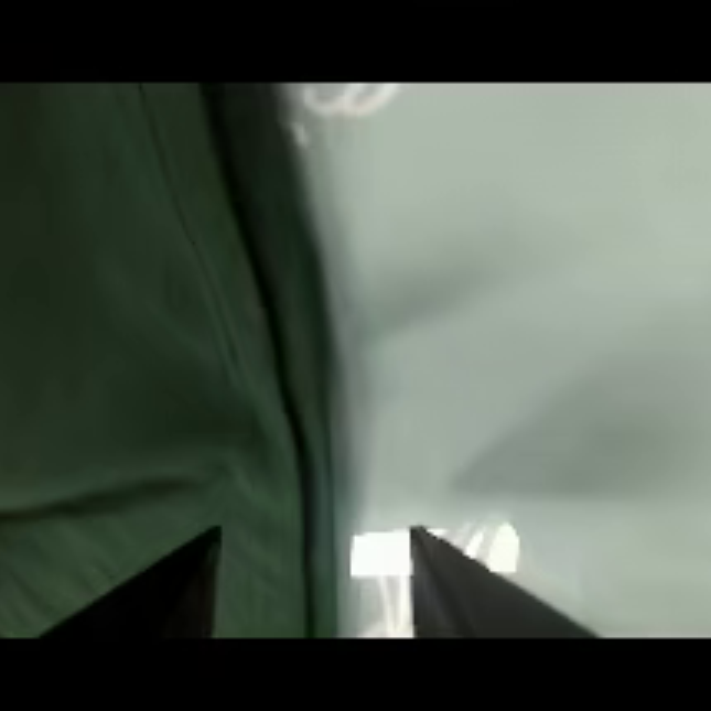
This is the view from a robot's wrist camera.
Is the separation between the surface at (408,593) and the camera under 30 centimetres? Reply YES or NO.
YES.
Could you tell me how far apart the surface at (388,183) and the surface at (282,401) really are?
That's roughly 6.2 centimetres.
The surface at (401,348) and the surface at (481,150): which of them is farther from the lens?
The farther one is the surface at (401,348).
